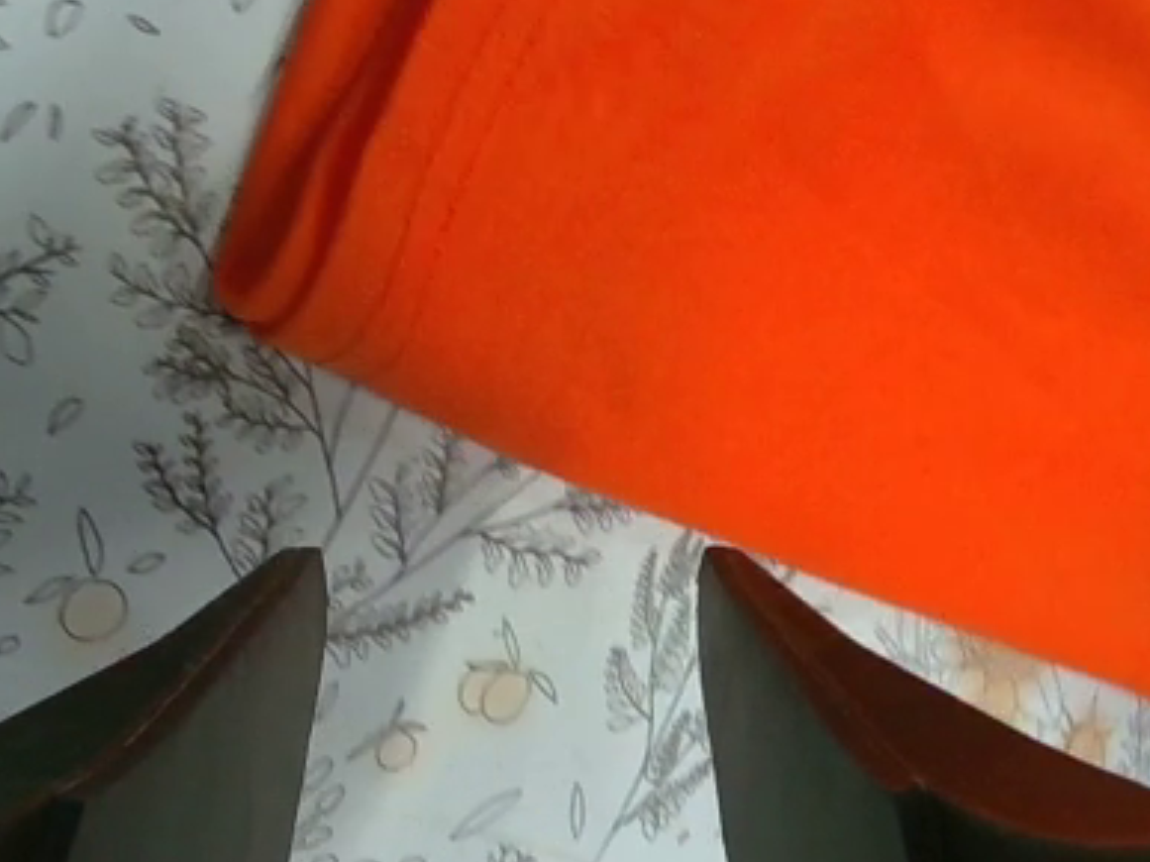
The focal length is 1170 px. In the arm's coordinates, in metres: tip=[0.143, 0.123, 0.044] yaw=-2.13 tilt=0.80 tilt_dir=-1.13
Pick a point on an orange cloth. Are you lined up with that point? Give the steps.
Orange cloth: at (884, 135)
Where the gripper would land if lowered straight down: (399, 504)
Offset right in the image ≈ 0.090 m
Offset up in the image ≈ 0.055 m
Image right, in the arm's axes = (cos(yaw), sin(yaw)) = (cos(-2.13), sin(-2.13)) = (-0.531, -0.848)
Image up, in the arm's axes = (-sin(yaw), cos(yaw)) = (0.848, -0.531)
Move = offset right × image right + offset up × image up = 0.090 × (-0.531, -0.848) + 0.055 × (0.848, -0.531) = (-0.001, -0.106) m
Target = tip + move = (0.143, 0.123) + (-0.001, -0.106) = (0.142, 0.017) m
Distance to move = √((-0.001)² + (-0.106)²) = 0.106 m
Lined up (within 0.02 m)? 0.106 ≥ 0.02, so no
